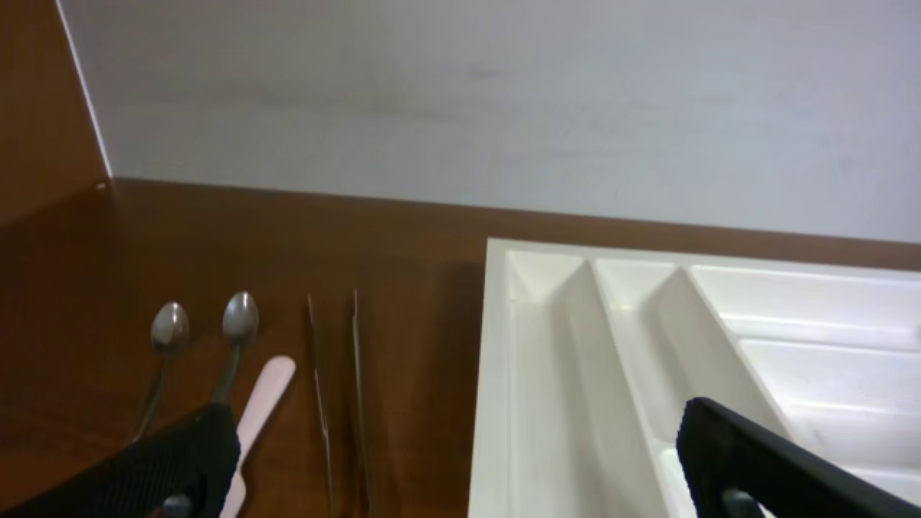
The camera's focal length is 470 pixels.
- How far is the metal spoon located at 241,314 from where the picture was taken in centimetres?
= 37.2
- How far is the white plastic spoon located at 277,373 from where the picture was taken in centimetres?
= 33.3
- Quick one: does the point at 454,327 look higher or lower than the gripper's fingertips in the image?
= higher
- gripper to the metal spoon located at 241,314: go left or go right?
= left
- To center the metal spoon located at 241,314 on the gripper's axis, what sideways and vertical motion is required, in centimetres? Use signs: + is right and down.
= -17.7, 13.1
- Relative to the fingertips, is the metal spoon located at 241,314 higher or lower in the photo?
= higher
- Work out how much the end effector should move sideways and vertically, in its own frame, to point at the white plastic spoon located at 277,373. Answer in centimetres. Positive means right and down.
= -13.3, 14.7
